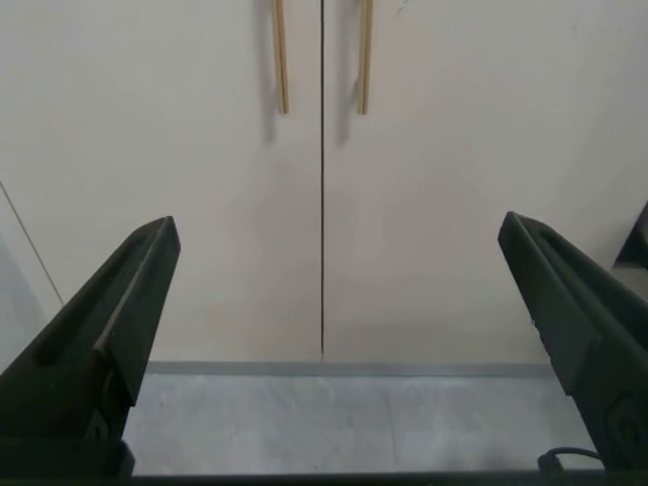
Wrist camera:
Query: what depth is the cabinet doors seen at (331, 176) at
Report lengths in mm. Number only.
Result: 531
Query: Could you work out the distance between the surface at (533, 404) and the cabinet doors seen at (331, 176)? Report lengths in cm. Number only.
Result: 59.6
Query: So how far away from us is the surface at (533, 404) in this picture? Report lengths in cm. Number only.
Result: 80.7
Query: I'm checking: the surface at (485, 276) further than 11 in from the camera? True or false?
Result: True
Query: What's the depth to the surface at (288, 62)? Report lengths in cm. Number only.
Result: 44.8
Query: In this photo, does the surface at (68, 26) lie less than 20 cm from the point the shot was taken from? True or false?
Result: False
